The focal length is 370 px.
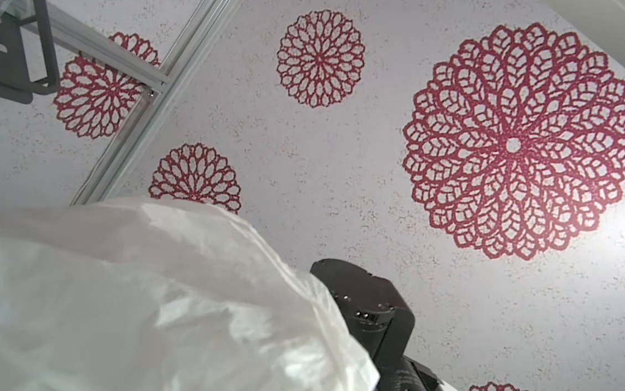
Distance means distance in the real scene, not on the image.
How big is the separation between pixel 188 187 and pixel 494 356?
0.67 meters

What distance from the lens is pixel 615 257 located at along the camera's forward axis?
0.59 m

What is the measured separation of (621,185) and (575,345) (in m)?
0.26

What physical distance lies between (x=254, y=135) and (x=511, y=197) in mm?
482

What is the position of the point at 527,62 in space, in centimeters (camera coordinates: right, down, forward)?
(35.3, -20.1, 62.3)

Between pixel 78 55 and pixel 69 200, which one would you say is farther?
pixel 69 200

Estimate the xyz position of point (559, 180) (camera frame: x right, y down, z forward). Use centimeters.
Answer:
(41.1, -2.1, 60.9)

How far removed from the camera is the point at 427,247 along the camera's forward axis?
0.66 meters

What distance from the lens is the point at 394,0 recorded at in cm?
67.6

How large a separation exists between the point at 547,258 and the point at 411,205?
24.3cm

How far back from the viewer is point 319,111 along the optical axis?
27.99 inches

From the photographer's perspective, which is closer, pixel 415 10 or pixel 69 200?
pixel 415 10

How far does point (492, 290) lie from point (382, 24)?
1.577 feet

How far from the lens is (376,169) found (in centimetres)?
68.5

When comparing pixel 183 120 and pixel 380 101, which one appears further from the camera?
pixel 183 120

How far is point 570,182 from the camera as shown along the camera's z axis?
23.83 inches

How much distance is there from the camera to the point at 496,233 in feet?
2.08

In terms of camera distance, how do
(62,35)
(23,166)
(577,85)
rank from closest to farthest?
(62,35) < (577,85) < (23,166)

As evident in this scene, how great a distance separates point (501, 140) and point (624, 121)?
18.2 centimetres

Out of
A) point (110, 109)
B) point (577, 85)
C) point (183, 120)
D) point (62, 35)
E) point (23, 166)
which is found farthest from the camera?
point (183, 120)

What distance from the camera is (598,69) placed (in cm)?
59.6

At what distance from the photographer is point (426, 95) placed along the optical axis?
2.173 ft

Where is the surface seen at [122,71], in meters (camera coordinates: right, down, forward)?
(-0.313, -0.186, 0.645)
